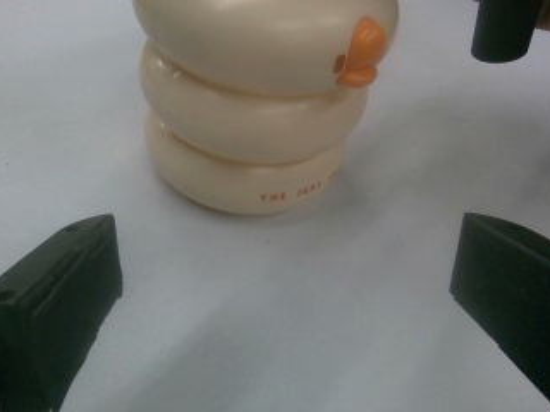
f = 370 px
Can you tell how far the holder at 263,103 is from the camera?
The depth of the holder at 263,103 is 133mm.

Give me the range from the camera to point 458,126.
Along the camera's viewing axis, point 458,126 is 273mm out.

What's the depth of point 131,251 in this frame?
Relative to the camera, point 131,251 sits at a depth of 157mm.

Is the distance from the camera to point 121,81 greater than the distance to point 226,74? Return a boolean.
True

